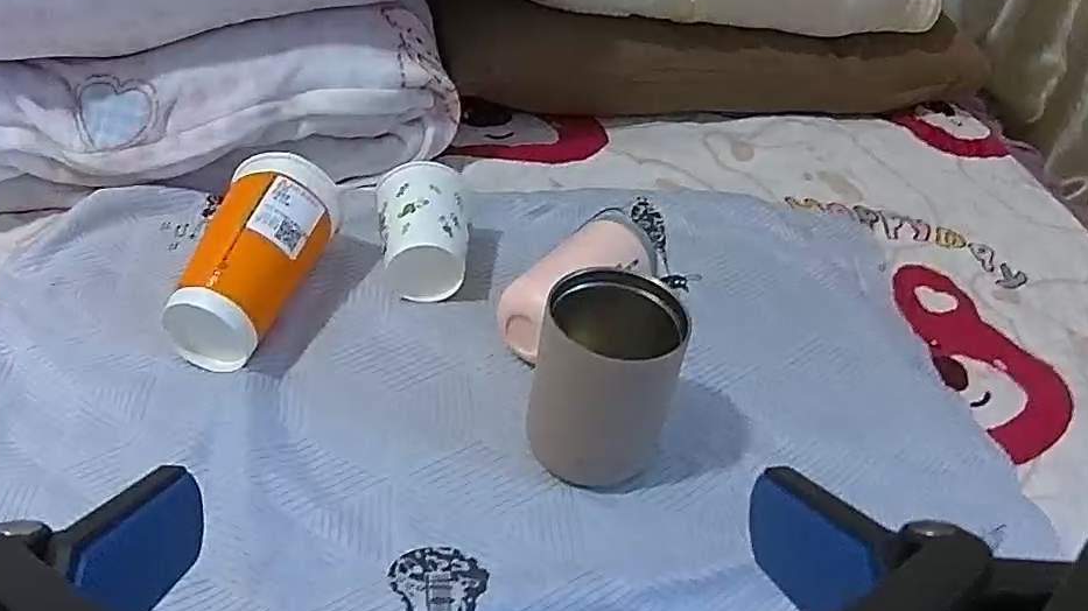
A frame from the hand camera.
Of the small white floral paper cup at [421, 229] or the grey-beige metal cup at [606, 376], which one would someone be wrong to call the one on the left in this photo?
A: the grey-beige metal cup
B: the small white floral paper cup
A
For someone behind the camera facing the same way, is the orange cup at [251, 275] on their right-hand side?
A: yes
B: no
B
Reading the scene left to right like a line of text, which comes first, the small white floral paper cup at [421, 229] or the grey-beige metal cup at [606, 376]?
A: the small white floral paper cup
B: the grey-beige metal cup
A
Cropping in from just one edge, from which edge, top or bottom, would the orange cup at [251, 275] survive longer than the grey-beige metal cup at [606, 376]?
A: bottom
B: top
A
Which image direction, right or left, takes a centred tool toward the light blue cloth at [339, 461]?
A: left
B: right
A
With pixel rows counted downward from the top edge, which has the larger row number, the orange cup at [251, 275] or the grey-beige metal cup at [606, 376]?
A: the grey-beige metal cup
B: the orange cup
A
